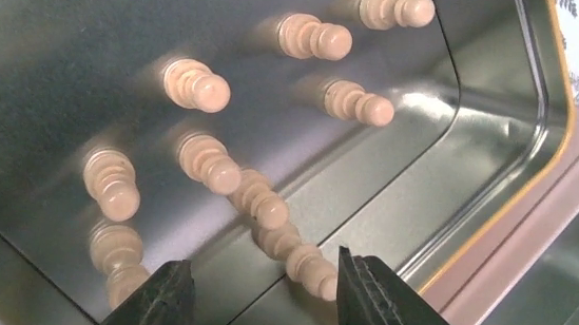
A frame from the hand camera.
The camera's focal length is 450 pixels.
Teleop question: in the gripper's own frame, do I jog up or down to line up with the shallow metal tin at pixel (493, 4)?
Go up.
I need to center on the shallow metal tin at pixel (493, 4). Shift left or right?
Right, I think.
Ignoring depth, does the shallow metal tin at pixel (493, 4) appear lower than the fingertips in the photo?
No.
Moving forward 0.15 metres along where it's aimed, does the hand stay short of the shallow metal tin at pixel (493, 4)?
No
